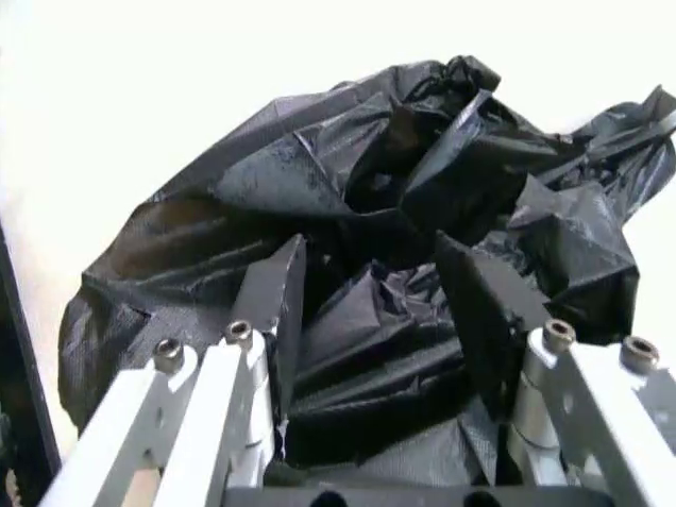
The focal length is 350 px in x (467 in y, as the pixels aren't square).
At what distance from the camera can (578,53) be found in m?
0.28

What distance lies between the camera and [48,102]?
1.285 feet

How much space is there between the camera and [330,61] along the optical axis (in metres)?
0.32

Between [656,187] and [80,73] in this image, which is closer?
[656,187]

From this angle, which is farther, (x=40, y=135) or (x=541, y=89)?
(x=40, y=135)

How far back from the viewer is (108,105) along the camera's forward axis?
0.37m

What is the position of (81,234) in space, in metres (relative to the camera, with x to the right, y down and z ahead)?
(-0.278, -0.016, 0.365)

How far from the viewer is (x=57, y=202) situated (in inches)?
14.80

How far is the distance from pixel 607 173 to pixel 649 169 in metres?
0.04

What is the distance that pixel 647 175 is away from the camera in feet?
0.78

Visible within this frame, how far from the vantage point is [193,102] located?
350 mm

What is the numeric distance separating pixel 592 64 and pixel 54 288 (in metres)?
0.54

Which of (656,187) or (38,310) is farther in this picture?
(38,310)

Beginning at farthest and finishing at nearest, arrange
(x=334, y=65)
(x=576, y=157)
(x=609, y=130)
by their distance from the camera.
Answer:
(x=334, y=65) → (x=609, y=130) → (x=576, y=157)

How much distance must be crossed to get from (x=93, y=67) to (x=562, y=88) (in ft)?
1.56

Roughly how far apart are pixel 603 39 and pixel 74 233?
519 mm

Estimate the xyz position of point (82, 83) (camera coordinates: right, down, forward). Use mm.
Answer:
(-291, -145, 384)

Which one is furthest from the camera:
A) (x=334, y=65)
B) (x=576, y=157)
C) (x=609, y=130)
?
(x=334, y=65)

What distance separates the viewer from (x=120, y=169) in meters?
0.36

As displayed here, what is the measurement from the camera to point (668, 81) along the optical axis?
26.1 centimetres

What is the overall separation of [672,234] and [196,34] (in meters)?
0.44

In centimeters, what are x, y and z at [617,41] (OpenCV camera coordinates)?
(22.0, -12.5, 27.1)

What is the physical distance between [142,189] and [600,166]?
39.3 centimetres
